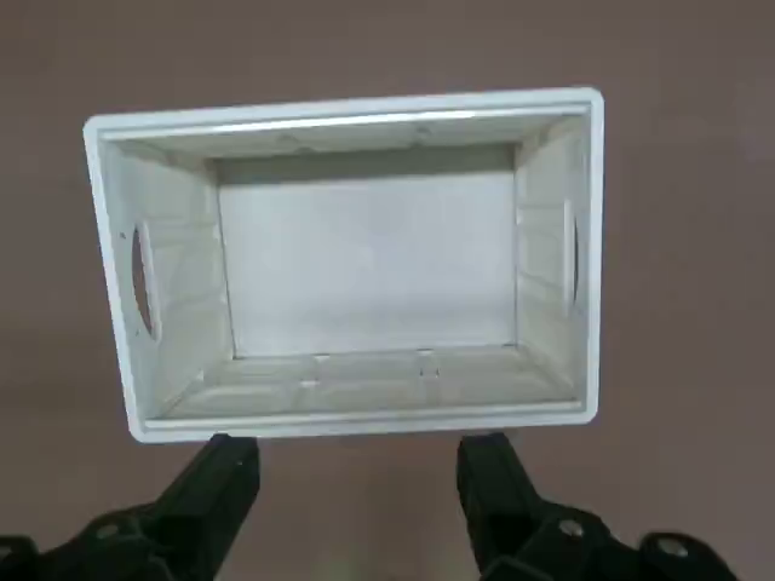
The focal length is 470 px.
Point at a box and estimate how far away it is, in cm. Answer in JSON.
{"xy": [359, 265], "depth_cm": 58.3}
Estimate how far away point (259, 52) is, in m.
0.573
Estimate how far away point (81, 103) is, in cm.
58.4
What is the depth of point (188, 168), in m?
0.514
